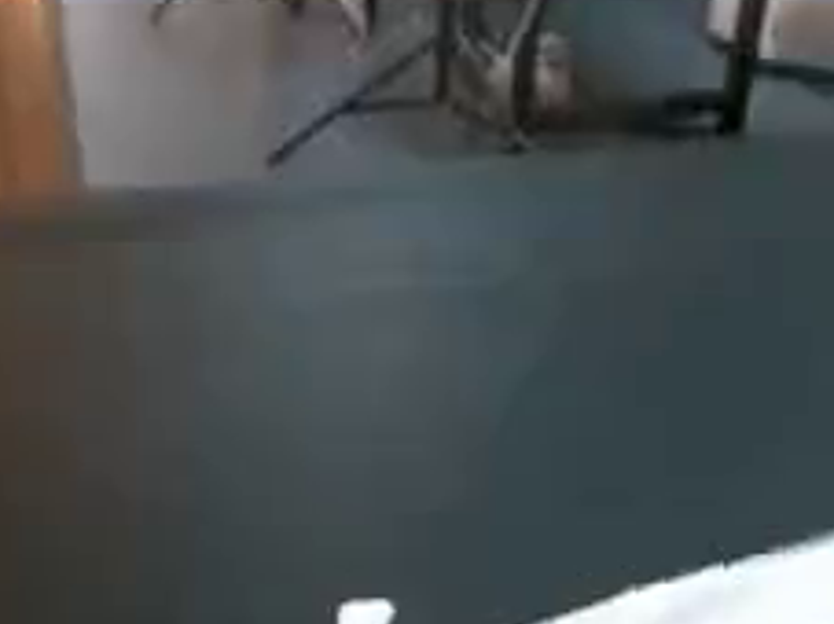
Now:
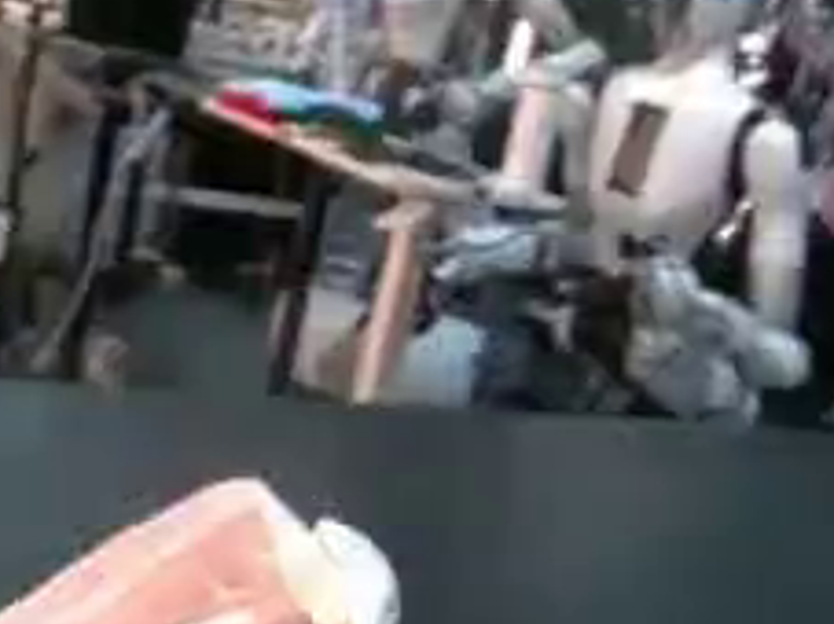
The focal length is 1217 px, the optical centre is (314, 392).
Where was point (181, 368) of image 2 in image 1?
[615, 61]
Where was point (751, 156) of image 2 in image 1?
out of view
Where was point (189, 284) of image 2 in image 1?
out of view
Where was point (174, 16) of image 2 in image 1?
out of view
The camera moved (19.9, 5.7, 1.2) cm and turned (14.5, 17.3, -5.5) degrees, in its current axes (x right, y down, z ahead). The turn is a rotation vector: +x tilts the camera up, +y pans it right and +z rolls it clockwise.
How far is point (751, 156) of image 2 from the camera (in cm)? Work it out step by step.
In image 1: out of view, so can't triangulate
Depth ≈ 199.6 cm
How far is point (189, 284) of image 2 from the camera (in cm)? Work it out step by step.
In image 1: out of view, so can't triangulate
Depth ≈ 409.1 cm
